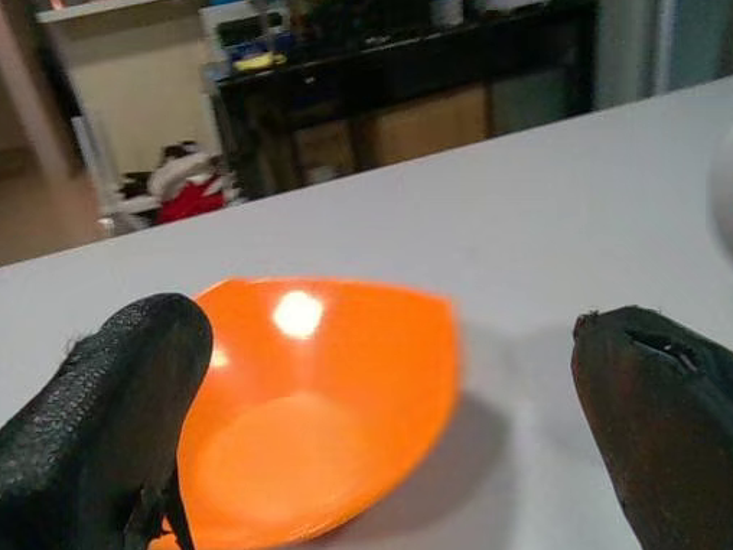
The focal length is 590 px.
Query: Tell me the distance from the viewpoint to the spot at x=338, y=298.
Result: 13.1 in.
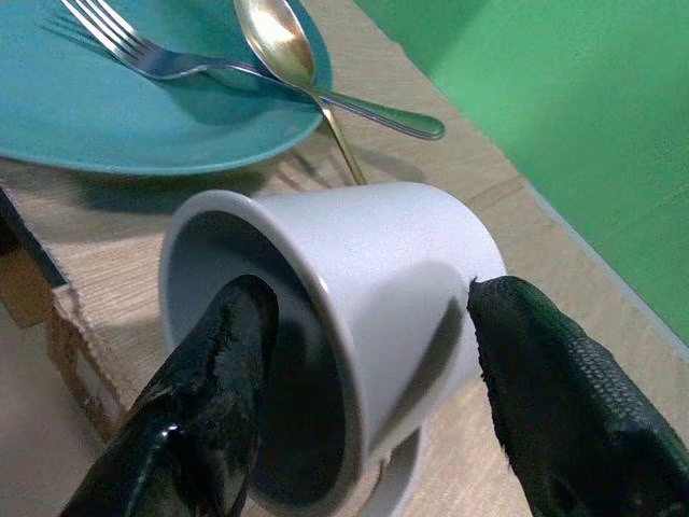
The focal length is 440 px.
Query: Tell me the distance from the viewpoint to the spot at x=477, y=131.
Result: 14.2 in.
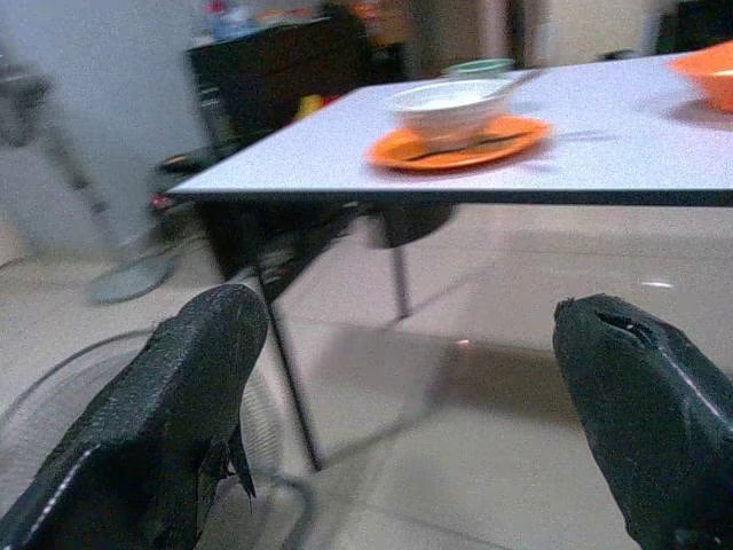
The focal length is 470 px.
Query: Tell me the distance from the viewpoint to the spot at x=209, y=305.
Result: 3.3 in.
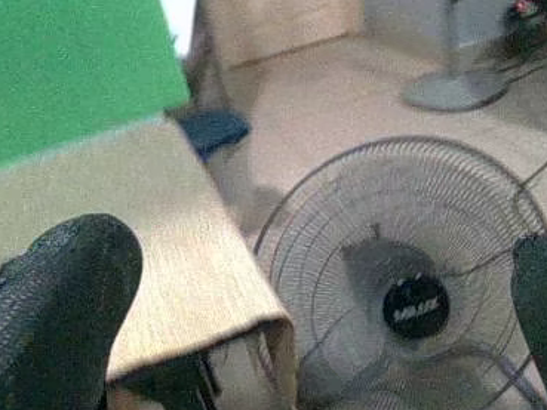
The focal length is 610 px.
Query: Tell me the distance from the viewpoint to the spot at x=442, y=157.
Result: 32.4 in.
